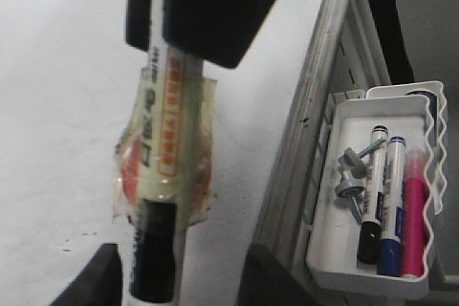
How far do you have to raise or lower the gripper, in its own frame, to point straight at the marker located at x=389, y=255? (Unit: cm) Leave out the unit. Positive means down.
13.8
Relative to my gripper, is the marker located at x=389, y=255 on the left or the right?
right
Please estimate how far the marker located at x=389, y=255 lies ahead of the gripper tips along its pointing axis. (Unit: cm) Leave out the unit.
21.4
